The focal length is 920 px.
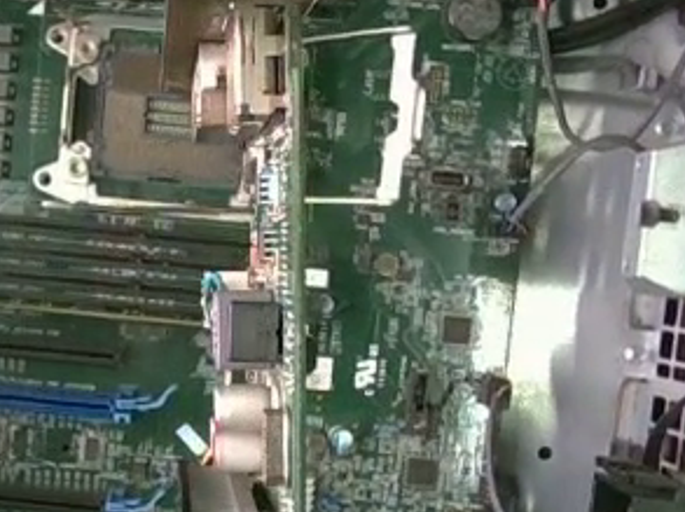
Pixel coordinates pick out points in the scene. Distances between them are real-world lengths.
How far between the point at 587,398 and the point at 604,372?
1.3cm

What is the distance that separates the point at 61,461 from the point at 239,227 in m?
0.118

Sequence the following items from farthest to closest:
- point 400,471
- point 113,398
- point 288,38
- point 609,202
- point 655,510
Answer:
point 609,202 > point 400,471 > point 113,398 > point 655,510 > point 288,38

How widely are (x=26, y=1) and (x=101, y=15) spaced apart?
0.030 m

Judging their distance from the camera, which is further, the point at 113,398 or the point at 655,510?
the point at 113,398

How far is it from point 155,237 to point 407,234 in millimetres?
100

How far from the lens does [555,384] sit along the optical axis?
400 millimetres

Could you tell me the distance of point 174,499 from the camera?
0.360 metres

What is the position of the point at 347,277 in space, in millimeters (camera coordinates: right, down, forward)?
(1, 9, 373)

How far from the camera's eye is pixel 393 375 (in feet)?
1.231

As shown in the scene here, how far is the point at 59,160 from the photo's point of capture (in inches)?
13.96

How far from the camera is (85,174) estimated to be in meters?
0.353

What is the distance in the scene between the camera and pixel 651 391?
1.303 ft

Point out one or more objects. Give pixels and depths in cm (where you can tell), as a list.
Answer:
- gpu (281,293)
- motherboard (417,342): 37.7 cm

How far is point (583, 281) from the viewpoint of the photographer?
0.400 m

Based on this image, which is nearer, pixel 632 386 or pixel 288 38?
pixel 288 38

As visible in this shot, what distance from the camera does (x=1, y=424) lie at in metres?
0.351

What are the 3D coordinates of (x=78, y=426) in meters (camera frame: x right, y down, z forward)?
(-0.106, 0.068, 0.356)
